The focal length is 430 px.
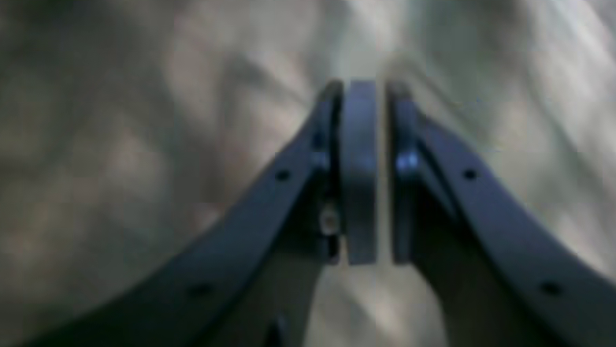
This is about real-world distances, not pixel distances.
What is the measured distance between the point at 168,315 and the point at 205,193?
143 mm

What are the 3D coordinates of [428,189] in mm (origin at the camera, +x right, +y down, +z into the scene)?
(23, 3, 80)

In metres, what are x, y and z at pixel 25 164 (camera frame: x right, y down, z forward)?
(-0.122, -0.005, 0.211)

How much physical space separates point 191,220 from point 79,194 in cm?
5.1

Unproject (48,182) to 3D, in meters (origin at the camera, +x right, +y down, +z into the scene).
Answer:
(-0.111, 0.003, 0.209)

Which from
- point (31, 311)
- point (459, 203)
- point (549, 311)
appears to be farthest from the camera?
point (31, 311)

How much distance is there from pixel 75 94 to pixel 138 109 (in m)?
0.030

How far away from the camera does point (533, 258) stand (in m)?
0.058

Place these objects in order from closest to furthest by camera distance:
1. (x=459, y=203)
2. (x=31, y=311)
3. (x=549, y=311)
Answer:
(x=549, y=311)
(x=459, y=203)
(x=31, y=311)

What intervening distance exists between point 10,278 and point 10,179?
0.042 m

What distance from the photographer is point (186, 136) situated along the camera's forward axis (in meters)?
0.204

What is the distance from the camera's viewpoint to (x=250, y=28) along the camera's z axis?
0.691 feet

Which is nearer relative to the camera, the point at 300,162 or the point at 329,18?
the point at 300,162

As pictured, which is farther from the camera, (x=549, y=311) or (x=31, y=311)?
(x=31, y=311)

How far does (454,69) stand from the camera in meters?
0.200

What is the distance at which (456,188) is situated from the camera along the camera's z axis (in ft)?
0.240

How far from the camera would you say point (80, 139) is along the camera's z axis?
0.210 metres

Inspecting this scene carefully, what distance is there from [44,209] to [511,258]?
20.4 cm

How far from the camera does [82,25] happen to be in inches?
8.64

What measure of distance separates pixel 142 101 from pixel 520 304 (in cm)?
19.2

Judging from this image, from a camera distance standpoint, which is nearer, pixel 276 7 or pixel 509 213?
pixel 509 213

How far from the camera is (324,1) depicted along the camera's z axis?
0.208m

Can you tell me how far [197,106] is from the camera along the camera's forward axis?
20.6 cm
